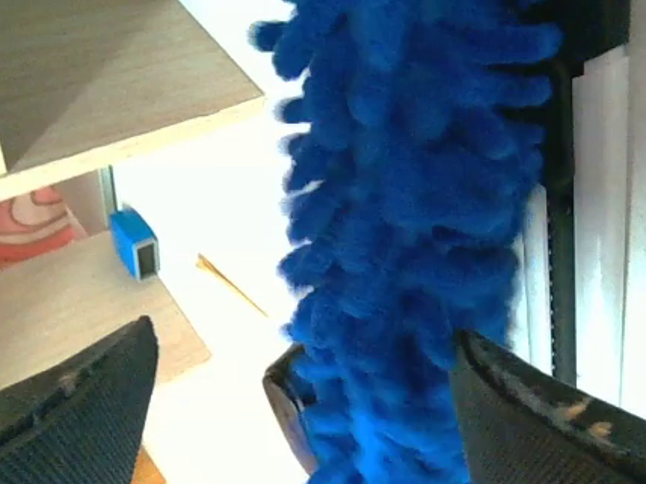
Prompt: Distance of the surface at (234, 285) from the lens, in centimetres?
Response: approximately 37.3 centimetres

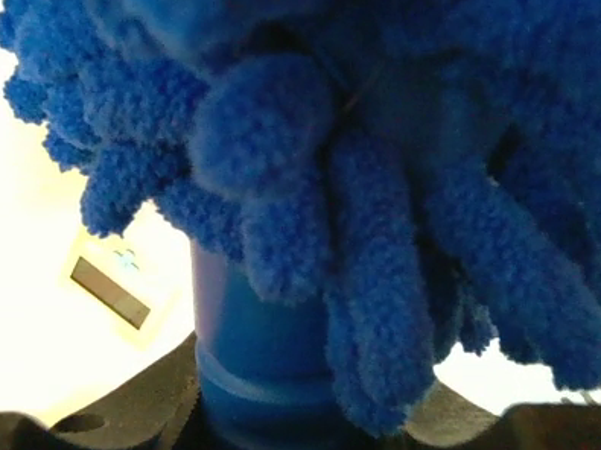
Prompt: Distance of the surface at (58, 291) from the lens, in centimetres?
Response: approximately 42.6 centimetres

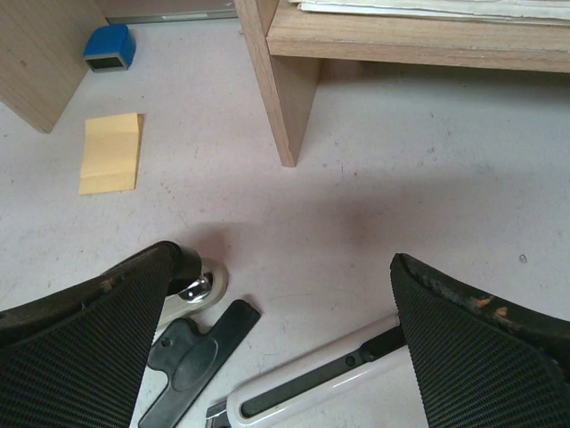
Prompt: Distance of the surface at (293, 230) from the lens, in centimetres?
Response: approximately 26.4 centimetres

